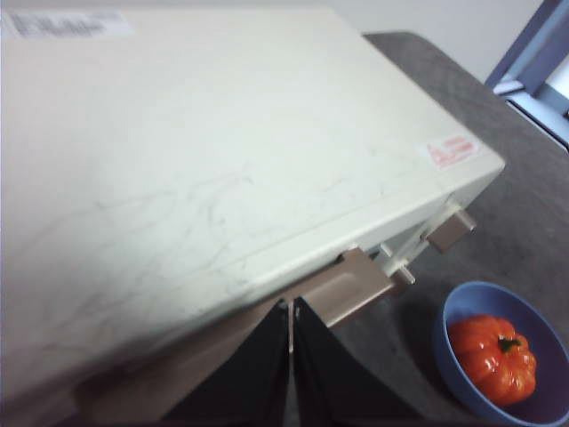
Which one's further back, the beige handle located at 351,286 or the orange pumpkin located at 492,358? the orange pumpkin
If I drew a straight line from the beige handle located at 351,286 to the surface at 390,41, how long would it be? 82.4 centimeters
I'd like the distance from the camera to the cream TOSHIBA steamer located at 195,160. 19.0 centimeters
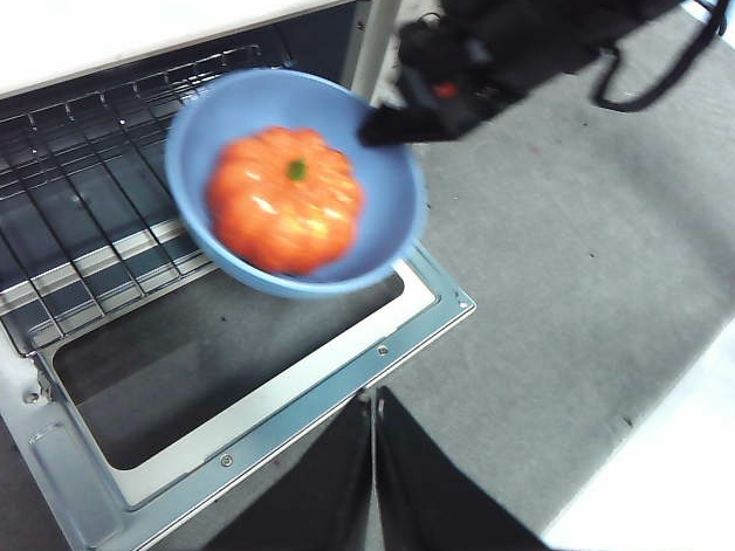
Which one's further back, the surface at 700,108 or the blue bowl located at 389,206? the surface at 700,108
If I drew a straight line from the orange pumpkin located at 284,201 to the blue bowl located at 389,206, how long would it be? 8.1 centimeters
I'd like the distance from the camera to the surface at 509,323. 44.7 centimeters
